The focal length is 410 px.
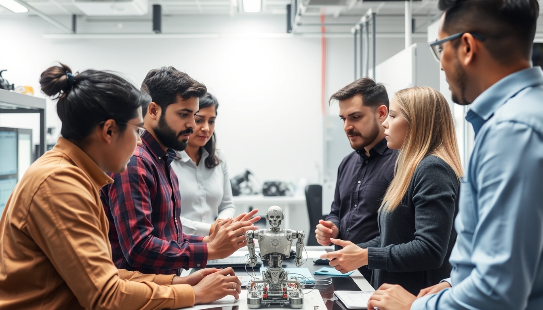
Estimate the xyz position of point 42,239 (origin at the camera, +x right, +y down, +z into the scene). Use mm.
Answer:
(-567, 209, 1018)

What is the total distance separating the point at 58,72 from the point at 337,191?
5.48 feet

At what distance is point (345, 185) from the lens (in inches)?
91.0

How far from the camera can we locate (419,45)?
3.02m

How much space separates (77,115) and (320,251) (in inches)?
65.6

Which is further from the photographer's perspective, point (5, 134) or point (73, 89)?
point (5, 134)

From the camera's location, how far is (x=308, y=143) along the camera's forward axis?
19.9 feet

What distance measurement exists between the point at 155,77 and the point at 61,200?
36.4 inches

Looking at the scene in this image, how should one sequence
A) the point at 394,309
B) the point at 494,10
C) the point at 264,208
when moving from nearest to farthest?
the point at 494,10 → the point at 394,309 → the point at 264,208

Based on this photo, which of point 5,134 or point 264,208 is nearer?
point 5,134

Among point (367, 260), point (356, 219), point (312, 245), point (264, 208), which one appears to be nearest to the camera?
point (367, 260)

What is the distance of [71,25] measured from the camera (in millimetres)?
5949

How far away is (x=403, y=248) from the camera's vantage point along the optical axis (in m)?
1.52

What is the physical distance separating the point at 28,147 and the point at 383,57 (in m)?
4.89

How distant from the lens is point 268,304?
1410 millimetres

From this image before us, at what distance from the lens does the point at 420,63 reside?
303cm

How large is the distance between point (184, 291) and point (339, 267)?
599 millimetres

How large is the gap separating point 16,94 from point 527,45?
227 cm

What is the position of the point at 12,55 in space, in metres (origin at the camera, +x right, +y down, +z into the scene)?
(-3.74, -1.43, 5.93)

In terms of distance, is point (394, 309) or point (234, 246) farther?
point (234, 246)

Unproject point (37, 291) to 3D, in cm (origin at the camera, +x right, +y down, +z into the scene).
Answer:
(-59, 34, 104)

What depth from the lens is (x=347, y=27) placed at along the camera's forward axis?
19.5 ft

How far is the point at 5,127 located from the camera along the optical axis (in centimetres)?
231
